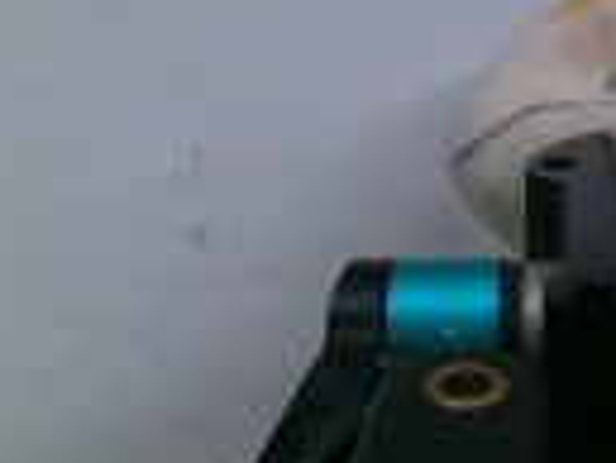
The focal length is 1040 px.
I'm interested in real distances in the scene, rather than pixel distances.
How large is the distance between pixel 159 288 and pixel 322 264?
2.0 cm

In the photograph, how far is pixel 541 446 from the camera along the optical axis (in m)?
0.064

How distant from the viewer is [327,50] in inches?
6.07

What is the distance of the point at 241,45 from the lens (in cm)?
15.5

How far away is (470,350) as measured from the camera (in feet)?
0.247

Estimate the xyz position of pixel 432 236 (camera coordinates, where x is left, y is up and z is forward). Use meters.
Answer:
(-0.016, -0.001, 0.136)

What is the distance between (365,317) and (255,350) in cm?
4.9

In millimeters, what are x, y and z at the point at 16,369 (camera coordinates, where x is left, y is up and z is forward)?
(33, -16, 132)

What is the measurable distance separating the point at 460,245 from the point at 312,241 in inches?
0.77

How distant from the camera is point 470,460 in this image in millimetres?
64

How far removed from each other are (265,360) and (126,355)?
1.6 centimetres

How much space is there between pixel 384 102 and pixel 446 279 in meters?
0.069

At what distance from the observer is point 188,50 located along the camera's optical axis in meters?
0.155

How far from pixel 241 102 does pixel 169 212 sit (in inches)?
0.77

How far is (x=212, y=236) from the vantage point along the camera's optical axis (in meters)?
0.140

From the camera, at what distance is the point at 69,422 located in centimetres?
12.9

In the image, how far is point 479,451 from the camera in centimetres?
6.5

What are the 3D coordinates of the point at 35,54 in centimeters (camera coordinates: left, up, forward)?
(3.7, 2.5, 15.5)
